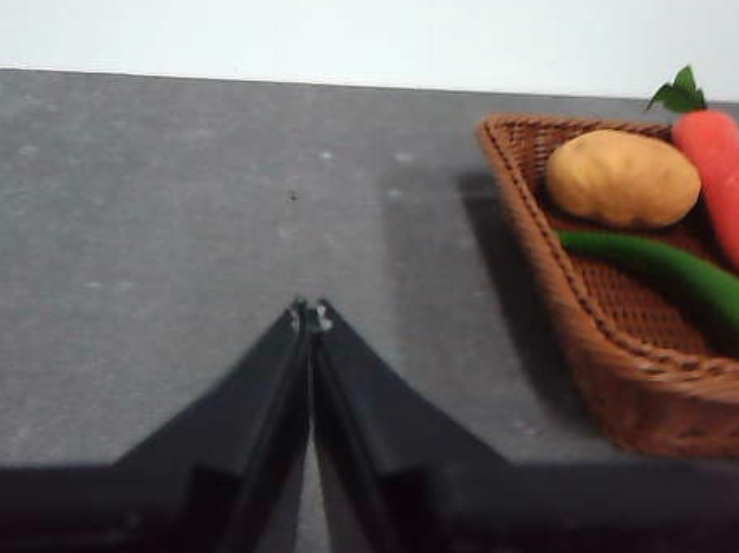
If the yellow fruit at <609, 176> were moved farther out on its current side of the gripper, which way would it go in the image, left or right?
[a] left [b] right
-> b
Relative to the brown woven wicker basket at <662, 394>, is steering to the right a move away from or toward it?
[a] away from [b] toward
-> b
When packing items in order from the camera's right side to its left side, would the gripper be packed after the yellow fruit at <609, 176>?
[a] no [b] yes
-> b
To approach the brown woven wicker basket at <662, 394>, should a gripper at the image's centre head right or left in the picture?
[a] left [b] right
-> b
